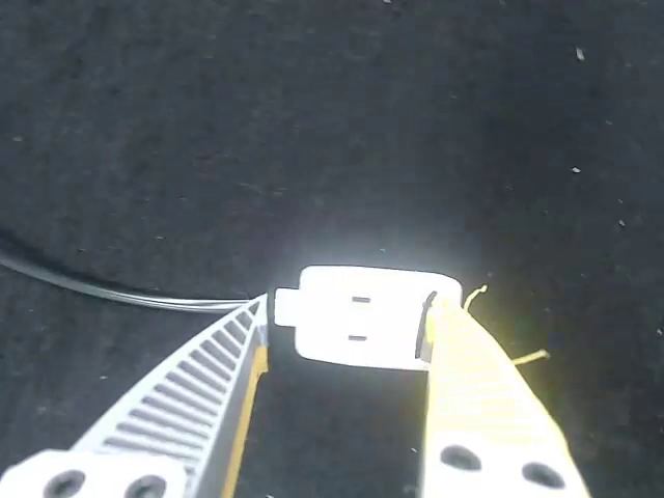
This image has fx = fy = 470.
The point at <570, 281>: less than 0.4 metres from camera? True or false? True.
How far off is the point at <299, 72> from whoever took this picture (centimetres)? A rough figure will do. About 16 centimetres.
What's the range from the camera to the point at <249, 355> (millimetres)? About 109 millimetres.
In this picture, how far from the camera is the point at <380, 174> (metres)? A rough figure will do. About 0.17 metres.
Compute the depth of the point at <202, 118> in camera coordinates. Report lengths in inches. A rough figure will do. About 6 inches.
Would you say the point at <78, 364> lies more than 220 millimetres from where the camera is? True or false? False.
